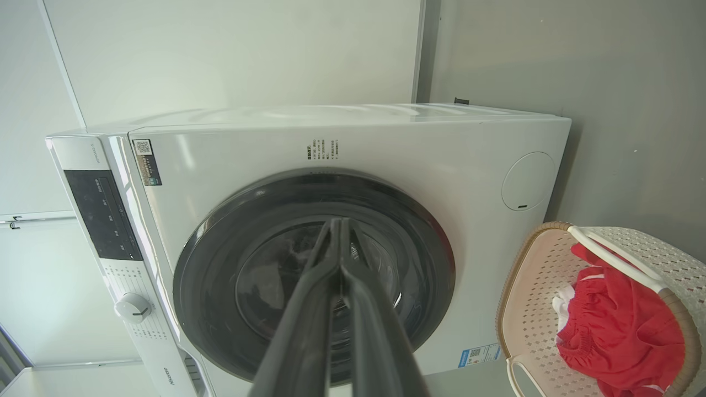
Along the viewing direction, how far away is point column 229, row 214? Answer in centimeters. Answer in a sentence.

Point column 229, row 214 lies at roughly 39.1 centimetres from the camera.

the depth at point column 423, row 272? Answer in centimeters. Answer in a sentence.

Looking through the camera, point column 423, row 272 is about 48.8 centimetres away.

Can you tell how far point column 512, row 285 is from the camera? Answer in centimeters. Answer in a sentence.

From where the picture was taken, point column 512, row 285 is about 47.7 centimetres away.

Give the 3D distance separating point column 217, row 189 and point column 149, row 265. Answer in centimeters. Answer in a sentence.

The distance separating point column 217, row 189 and point column 149, row 265 is roughly 21.8 centimetres.

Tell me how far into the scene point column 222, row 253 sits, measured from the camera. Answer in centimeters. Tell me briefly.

The camera depth at point column 222, row 253 is 42.6 centimetres.

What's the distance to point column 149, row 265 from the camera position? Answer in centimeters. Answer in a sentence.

Looking through the camera, point column 149, row 265 is about 47.1 centimetres away.

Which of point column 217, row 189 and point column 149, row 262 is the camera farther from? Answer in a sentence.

As for point column 217, row 189 and point column 149, row 262, the farther away is point column 149, row 262.

